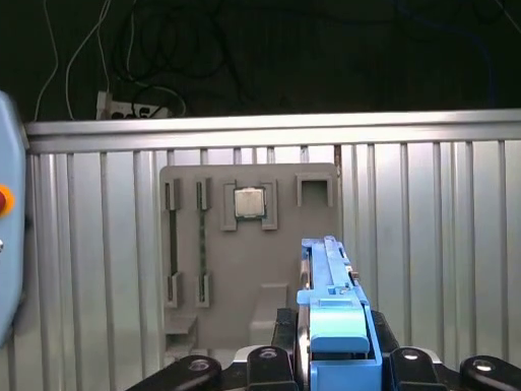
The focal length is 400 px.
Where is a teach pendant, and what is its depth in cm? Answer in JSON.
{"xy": [0, 229], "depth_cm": 43.9}
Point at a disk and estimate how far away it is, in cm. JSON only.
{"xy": [336, 321], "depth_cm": 12.1}
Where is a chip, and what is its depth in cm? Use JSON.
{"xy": [251, 201], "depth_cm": 45.9}
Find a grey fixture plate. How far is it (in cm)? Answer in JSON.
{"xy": [238, 258], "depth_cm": 47.2}
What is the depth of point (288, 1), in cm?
130.0
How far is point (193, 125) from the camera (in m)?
0.476
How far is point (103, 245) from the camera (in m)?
0.477
